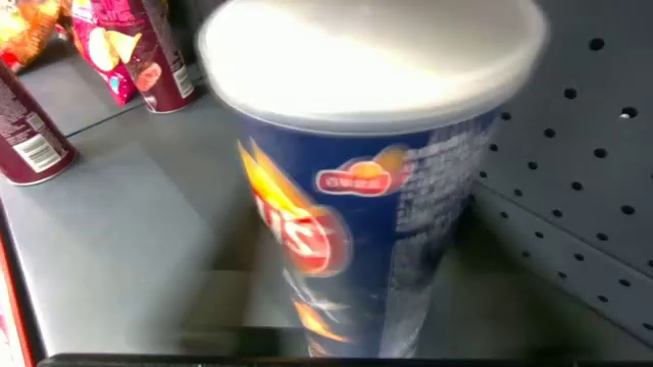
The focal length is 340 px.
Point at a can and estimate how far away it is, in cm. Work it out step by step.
Pixel: (133, 19)
Edge pixels: (121, 59), (174, 41)
Size in pixels = √((174 − 121)² + (59 − 41)²) = 56 px
Physical size ≈ 6.1 cm
Depth = focal length × physical size ÷ size in pixels = 340 × 6.1 ÷ 56 = 37.0 cm
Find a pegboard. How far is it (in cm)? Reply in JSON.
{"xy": [565, 177], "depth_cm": 20.2}
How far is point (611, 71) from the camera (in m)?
0.16
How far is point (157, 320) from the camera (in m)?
0.24
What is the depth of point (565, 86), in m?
0.18
